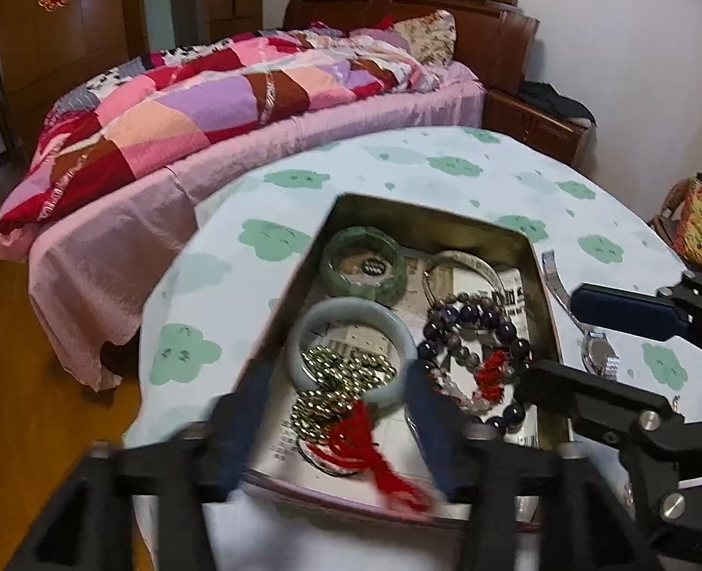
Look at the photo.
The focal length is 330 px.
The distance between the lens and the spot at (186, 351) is 0.18 m.
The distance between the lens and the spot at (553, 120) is 1.18 m.
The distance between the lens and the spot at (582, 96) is 1.24 m.
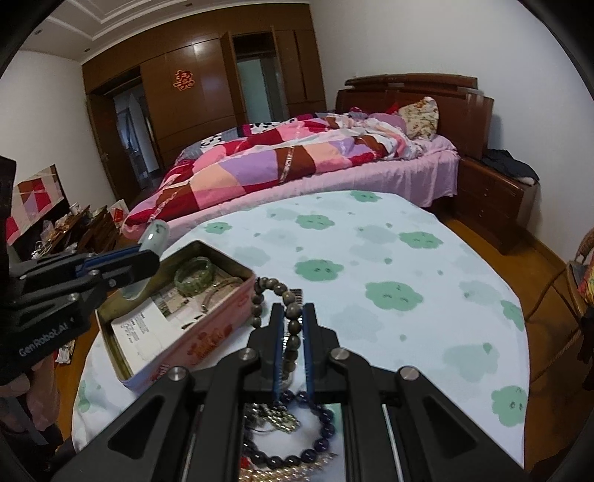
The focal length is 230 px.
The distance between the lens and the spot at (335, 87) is 2.65 m.
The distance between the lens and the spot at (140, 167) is 3.75 m.
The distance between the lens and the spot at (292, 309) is 0.12 m.
